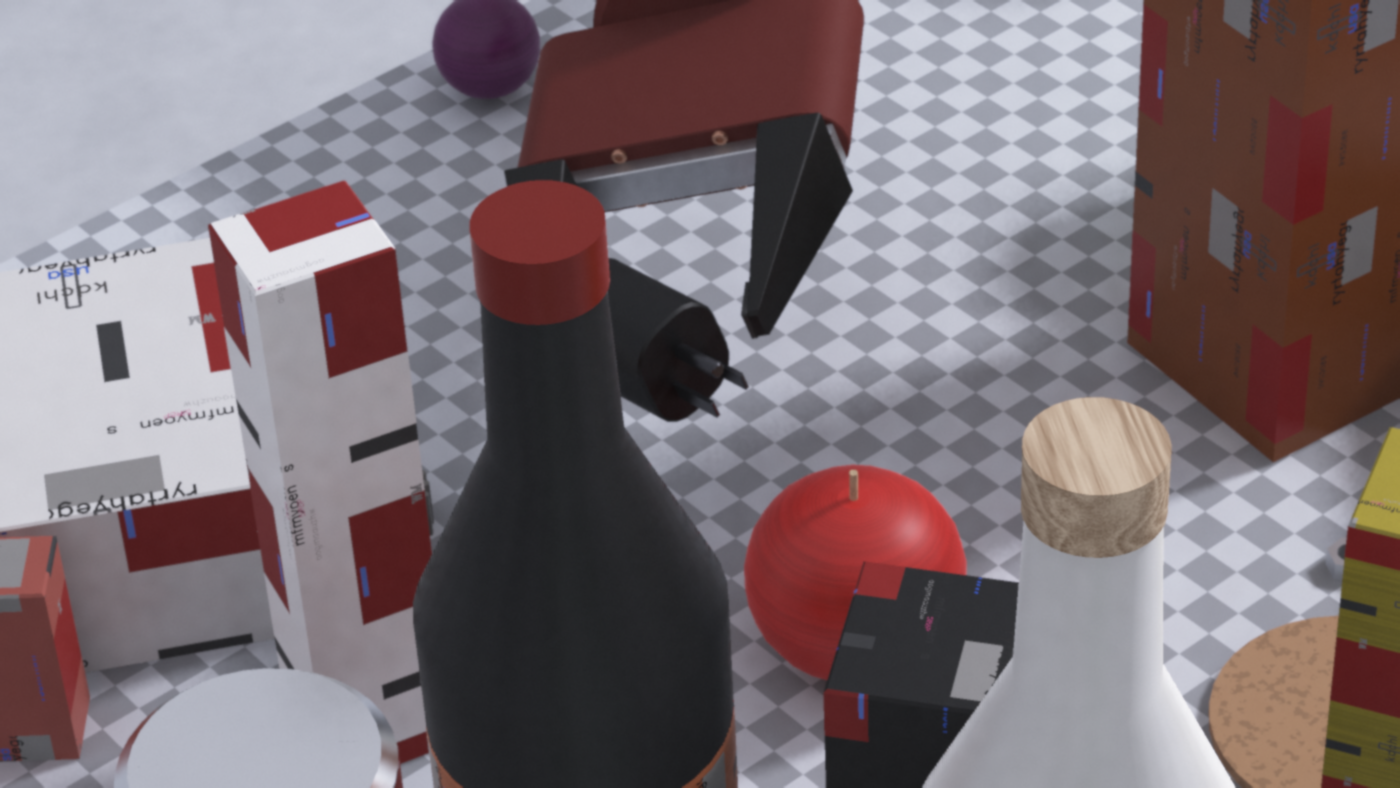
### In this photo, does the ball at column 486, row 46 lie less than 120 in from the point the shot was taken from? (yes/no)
yes

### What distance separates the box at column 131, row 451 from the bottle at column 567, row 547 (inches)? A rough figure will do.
12 in

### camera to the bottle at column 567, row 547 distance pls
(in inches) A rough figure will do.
33 in

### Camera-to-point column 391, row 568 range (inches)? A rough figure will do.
41 in

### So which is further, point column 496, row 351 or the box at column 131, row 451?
the box at column 131, row 451

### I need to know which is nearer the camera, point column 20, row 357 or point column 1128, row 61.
point column 20, row 357

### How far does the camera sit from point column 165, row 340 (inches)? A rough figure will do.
45 in

